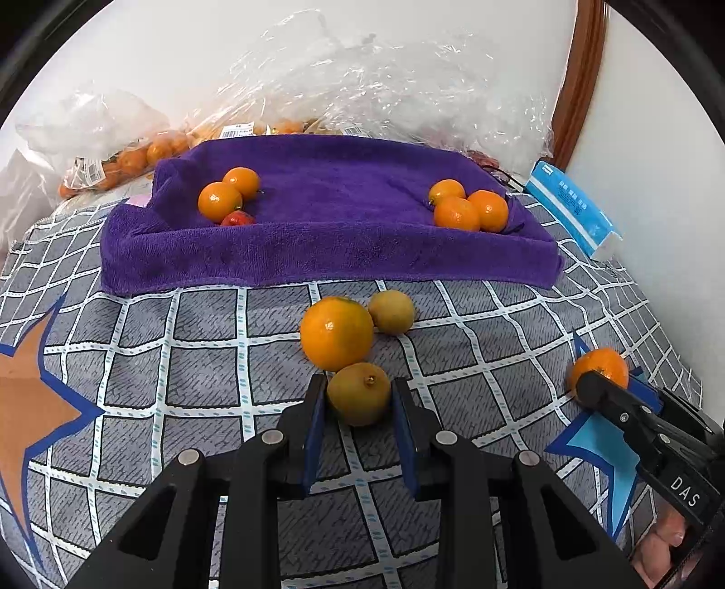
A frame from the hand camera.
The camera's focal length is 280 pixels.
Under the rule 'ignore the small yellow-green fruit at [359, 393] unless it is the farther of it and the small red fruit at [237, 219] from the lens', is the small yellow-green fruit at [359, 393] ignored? yes
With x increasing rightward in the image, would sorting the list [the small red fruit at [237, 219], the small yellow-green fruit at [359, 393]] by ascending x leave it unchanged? yes
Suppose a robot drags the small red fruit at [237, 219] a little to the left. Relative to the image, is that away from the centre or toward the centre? away from the centre
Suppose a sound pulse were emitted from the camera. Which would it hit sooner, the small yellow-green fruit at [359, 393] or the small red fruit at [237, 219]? the small yellow-green fruit
